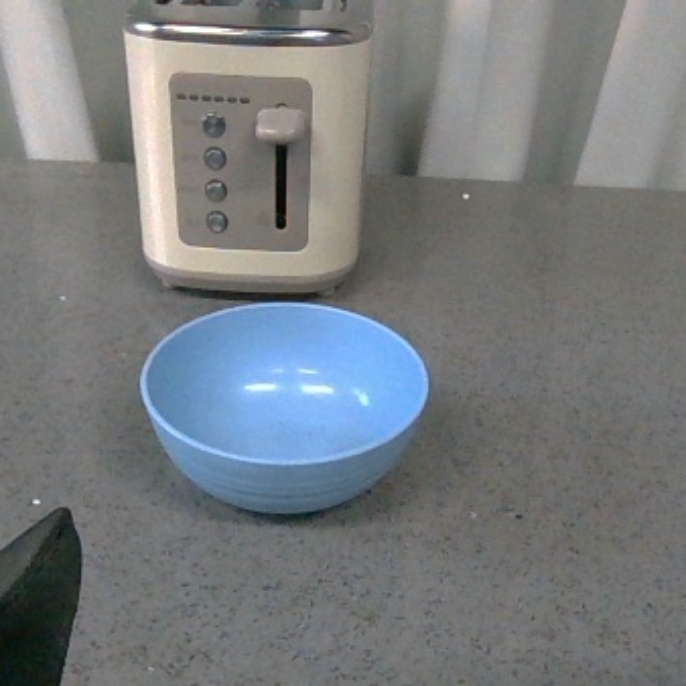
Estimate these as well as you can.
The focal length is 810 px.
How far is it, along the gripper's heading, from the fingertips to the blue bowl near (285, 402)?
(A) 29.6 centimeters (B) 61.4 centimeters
A
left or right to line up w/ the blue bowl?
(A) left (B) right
A
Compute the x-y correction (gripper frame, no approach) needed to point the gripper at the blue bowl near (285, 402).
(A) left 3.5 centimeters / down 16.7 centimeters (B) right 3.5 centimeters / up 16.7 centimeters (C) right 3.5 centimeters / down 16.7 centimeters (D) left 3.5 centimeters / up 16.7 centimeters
A
